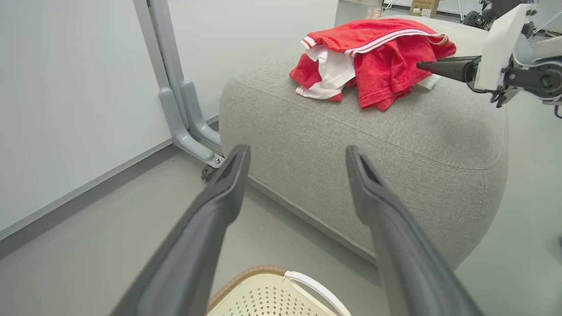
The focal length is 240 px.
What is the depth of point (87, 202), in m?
0.613
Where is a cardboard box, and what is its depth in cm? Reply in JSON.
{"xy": [425, 0], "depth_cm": 275.7}
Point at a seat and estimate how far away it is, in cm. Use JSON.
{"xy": [369, 143], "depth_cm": 36.2}
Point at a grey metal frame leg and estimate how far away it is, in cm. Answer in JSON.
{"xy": [182, 93], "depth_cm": 70.2}
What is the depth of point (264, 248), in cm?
54.7
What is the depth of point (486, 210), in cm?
32.6
